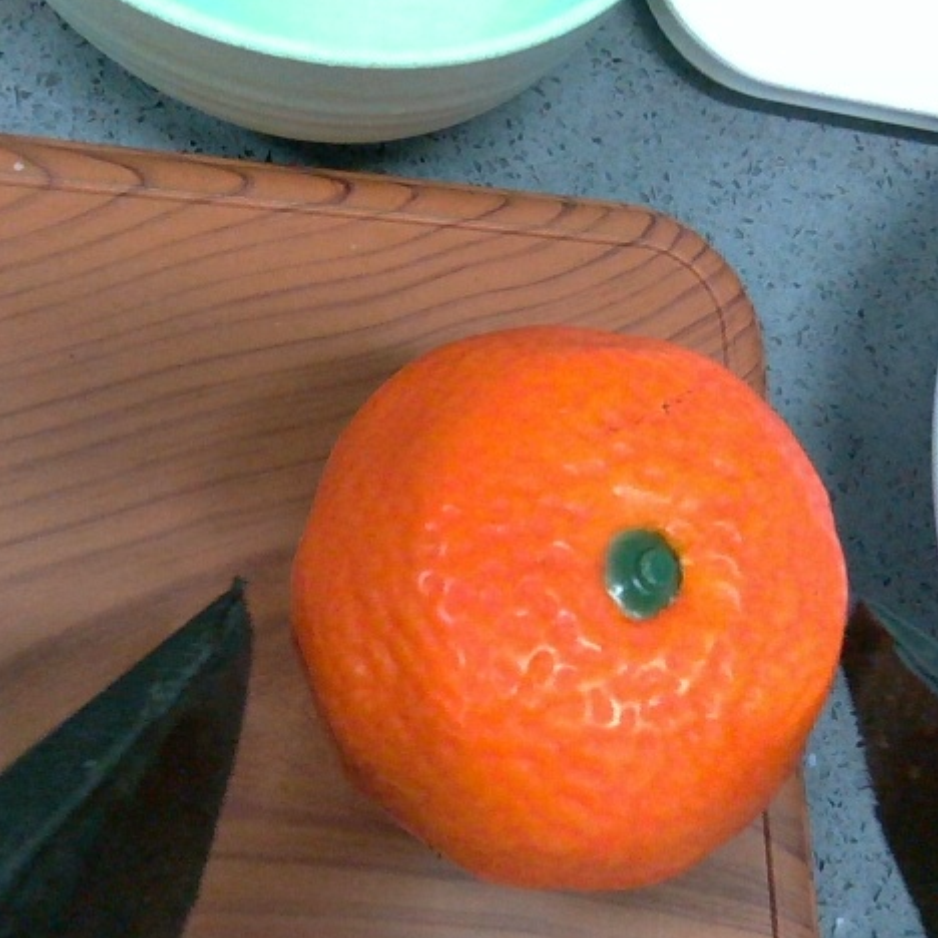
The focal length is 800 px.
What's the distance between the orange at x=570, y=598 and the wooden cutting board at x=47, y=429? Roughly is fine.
The real-world distance between the orange at x=570, y=598 and the wooden cutting board at x=47, y=429 is approximately 10 centimetres.
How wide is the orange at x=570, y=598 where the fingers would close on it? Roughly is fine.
The physical width of the orange at x=570, y=598 comes out to 6 centimetres.
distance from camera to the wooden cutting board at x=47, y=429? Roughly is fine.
Looking through the camera, the wooden cutting board at x=47, y=429 is about 14 centimetres away.
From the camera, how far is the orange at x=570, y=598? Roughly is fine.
Looking through the camera, the orange at x=570, y=598 is about 8 centimetres away.
